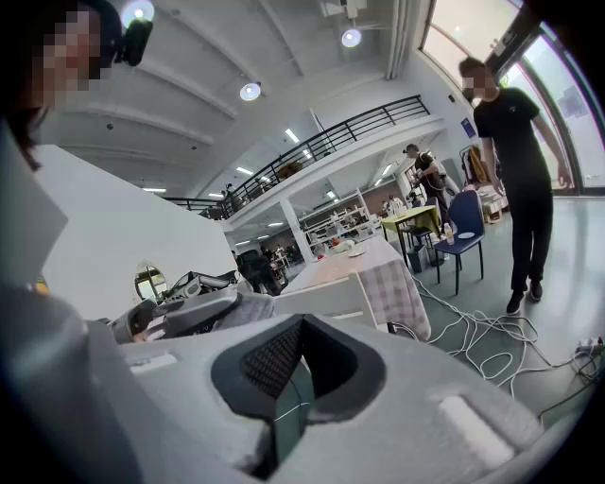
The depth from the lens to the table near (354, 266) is 2.4 ft.
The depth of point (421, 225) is 6.1 ft.
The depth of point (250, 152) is 14.7 ft.
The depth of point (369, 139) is 9.8 ft.
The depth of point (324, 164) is 11.4 ft.
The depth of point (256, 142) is 13.9 ft.
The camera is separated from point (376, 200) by 17.1 ft.
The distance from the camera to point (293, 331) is 0.3 ft.
